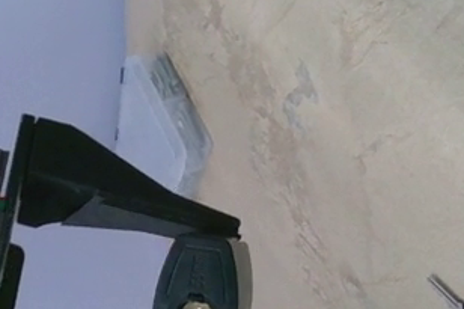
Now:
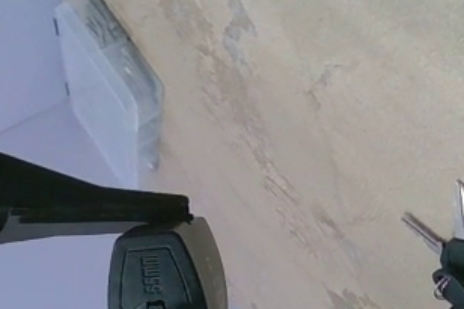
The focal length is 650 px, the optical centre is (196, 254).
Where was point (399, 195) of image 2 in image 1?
[429, 257]
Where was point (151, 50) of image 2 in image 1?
[208, 108]
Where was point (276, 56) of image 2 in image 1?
[332, 122]
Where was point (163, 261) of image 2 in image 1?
moved
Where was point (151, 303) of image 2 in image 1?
moved
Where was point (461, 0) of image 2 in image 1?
out of view
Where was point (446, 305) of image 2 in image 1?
out of view
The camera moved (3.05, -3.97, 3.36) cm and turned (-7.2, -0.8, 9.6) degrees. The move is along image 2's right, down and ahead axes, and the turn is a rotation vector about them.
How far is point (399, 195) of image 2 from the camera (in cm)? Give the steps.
In image 1: (429, 257)
Lens distortion: small
Without the rotation = (429, 257) rotated by (7.2, 0.8, -9.6) degrees = (432, 135)
Parallax in y = 135 - 195 = -60 px
Pixels from centre = 135 - 254 = -119 px
Depth = (focal length * move down - pixels from centre * move ahead) / parallax = (650 * (-3.97) - (-119) * 3.36) / (-60) = (-2580.5 - (-399.84)) / (-60) = -2180.66 / (-60) = 36.3 cm
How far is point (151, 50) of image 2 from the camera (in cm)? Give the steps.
In image 1: (208, 108)
Lens distortion: small
Without the rotation = (208, 108) rotated by (7.2, 0.8, -9.6) degrees = (185, 19)
Parallax in x = 185 - 151 = 34 px
Pixels from centre = 185 - 196 = -11 px
Depth = (focal length * move right - pixels from centre * move ahead) / parallax = (650 * 3.05 - (-11) * 3.36) / 34 = (1982.5 - (-36.96)) / 34 = 2019.46 / 34 = 59.4 cm
